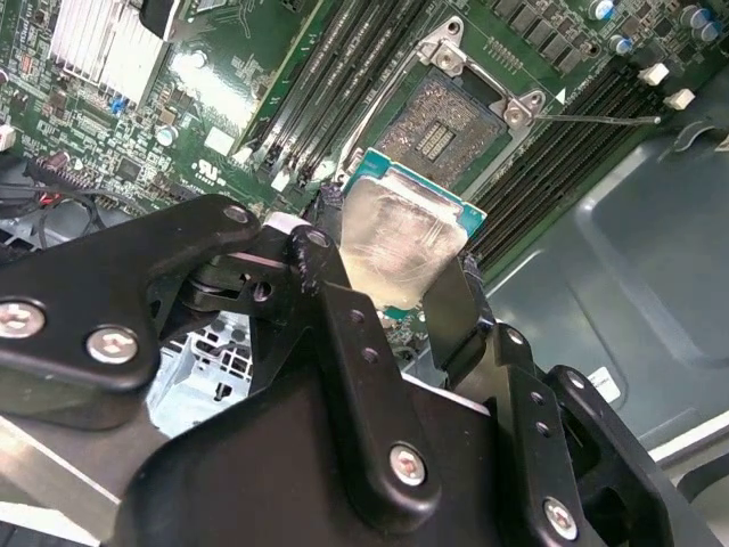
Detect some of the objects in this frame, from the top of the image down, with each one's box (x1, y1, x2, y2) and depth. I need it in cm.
1. silver heatsink: [49, 0, 166, 104], 21.0 cm
2. green motherboard: [0, 0, 729, 274], 20.1 cm
3. blue capacitor: [693, 22, 721, 42], 20.2 cm
4. blue capacitor: [609, 35, 633, 56], 20.5 cm
5. black RAM slot: [468, 59, 662, 270], 24.5 cm
6. metal CPU socket: [375, 71, 508, 188], 23.6 cm
7. blue capacitor: [155, 125, 179, 147], 24.3 cm

